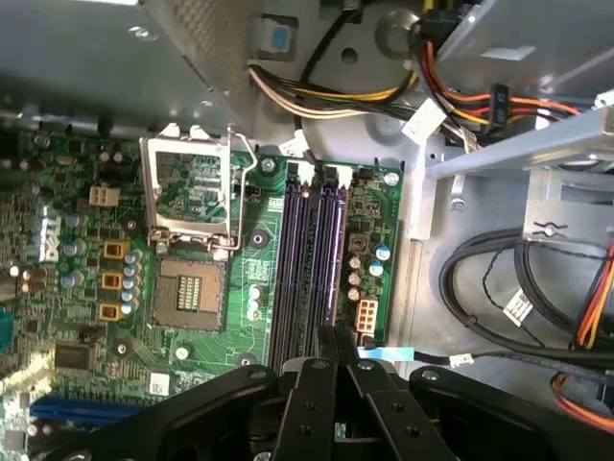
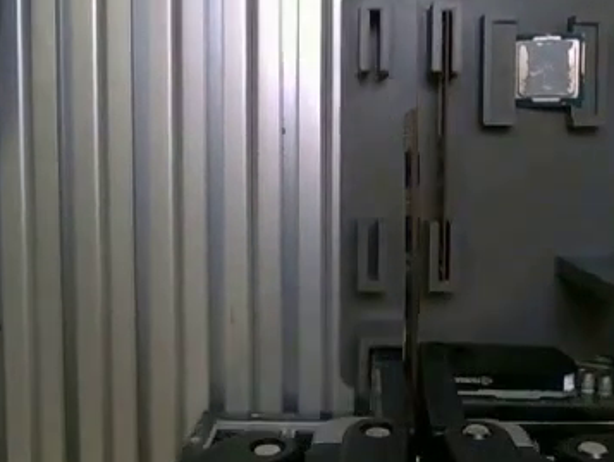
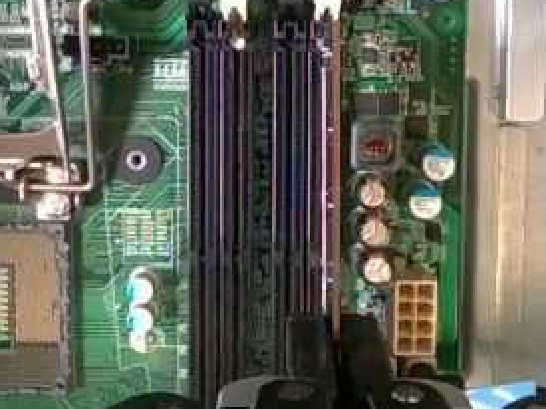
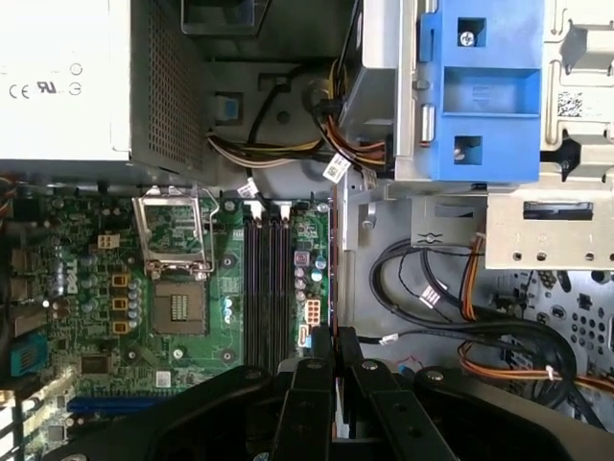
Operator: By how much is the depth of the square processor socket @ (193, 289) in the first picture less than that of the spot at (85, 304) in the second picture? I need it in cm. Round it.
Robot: 16 cm
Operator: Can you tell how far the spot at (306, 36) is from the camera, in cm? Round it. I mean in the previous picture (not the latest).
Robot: 18 cm
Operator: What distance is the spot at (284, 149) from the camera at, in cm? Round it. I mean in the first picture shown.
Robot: 23 cm
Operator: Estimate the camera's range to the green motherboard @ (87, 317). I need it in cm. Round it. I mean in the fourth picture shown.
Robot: 29 cm
